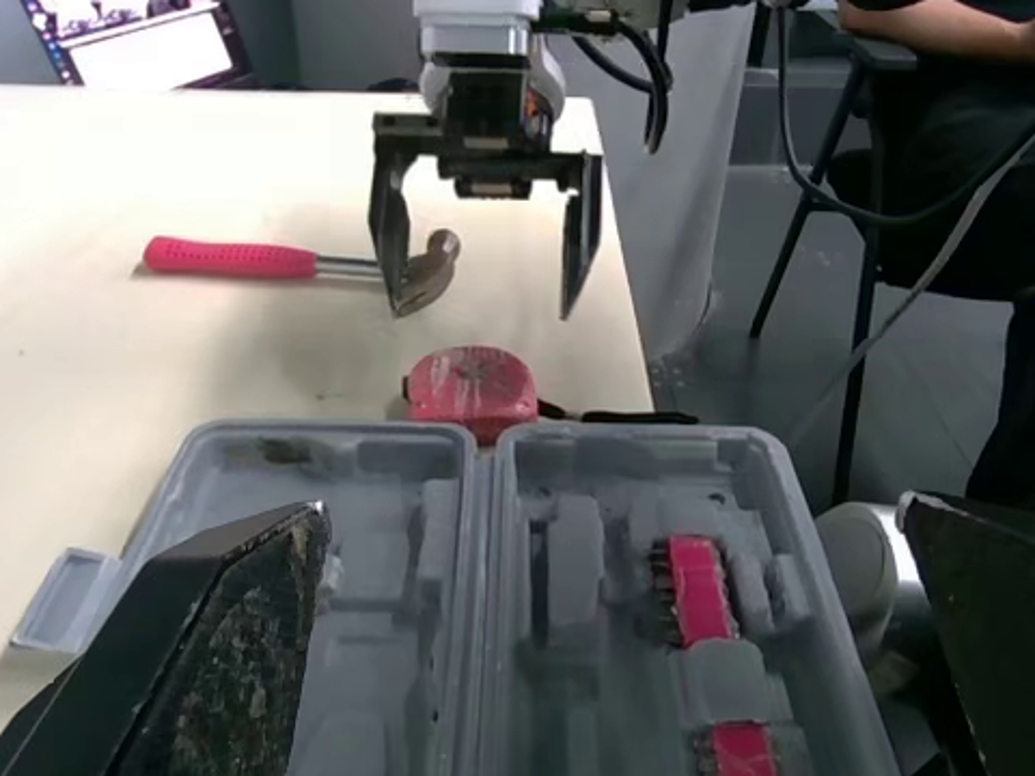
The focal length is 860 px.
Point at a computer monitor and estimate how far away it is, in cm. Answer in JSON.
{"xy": [132, 16], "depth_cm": 99.9}
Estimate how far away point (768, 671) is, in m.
0.28
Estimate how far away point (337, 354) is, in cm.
41.7
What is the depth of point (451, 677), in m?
0.26
